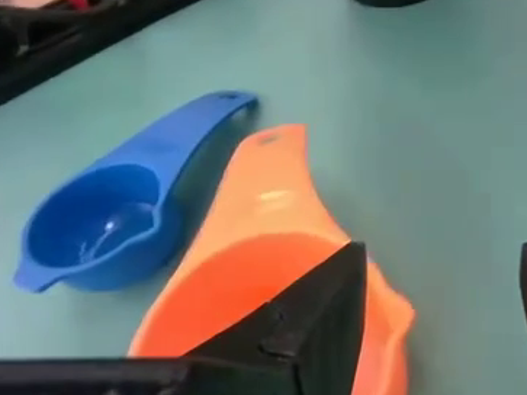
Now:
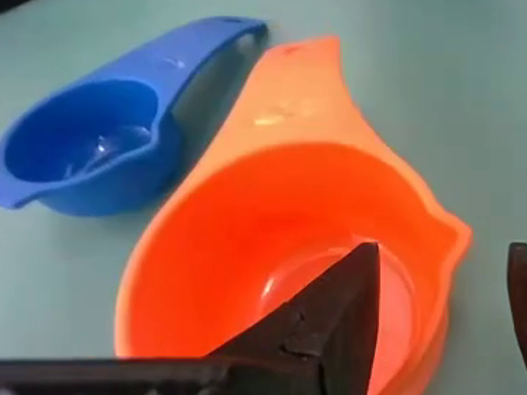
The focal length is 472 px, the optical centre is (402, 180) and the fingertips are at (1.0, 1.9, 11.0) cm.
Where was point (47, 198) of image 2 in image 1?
[66, 280]
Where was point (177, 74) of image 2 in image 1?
[177, 156]
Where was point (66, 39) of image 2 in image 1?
[77, 117]
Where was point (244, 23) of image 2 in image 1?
[239, 99]
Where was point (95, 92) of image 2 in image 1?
[103, 177]
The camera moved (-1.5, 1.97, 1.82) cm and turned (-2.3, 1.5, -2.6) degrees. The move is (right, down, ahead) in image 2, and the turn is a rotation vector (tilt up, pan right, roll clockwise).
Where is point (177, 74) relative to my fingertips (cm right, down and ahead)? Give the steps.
In image 1: (177, 156)
Lens distortion: small
Corrected for the turn = (177, 156) rotated by (2.3, -1.5, 2.6) degrees = (163, 126)
Parallax in y = 126 - 74 = 52 px
Pixels from centre = 126 - 180 = -54 px
Depth = (focal length * move down - pixels from centre * move ahead) / parallax = (472 * 1.97 - (-54) * 1.82) / 52 = (929.84 - (-98.28)) / 52 = 1028.12 / 52 = 19.8 cm
Right of the camera = (x - centre x) * depth / focal length = (177 - 402) * 19.8 / 472 = -9.4 cm
Down from the camera = (y - centre y) * depth / focal length = (74 - 180) * 19.8 / 472 = -4.4 cm
Offset = (right, down, depth) - fingertips = (-9.4, -4.4, 19.8) - (1.0, 1.9, 11.0) = (-10.4, -6.3, 8.8) cm
Between the fingers? no
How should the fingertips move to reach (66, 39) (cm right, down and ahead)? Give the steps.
In image 1: (77, 117)
Lens distortion: small
Corrected for the turn = (77, 117) rotated by (2.3, -1.5, 2.6) degrees = (60, 81)
Parallax in y = 81 - 39 = 42 px
Pixels from centre = 81 - 180 = -99 px
Depth = (focal length * move down - pixels from centre * move ahead) / parallax = (472 * 1.97 - (-99) * 1.82) / 42 = (929.84 - (-180.18)) / 42 = 1110.02 / 42 = 26.4 cm
Right of the camera ≈ -19.1 cm
Down from the camera ≈ -8.0 cm
Offset = (right, down, depth) - fingertips = (-19.1, -8.0, 26.4) - (1.0, 1.9, 11.0) = (-20.1, -9.9, 15.4) cm
Between the fingers? no
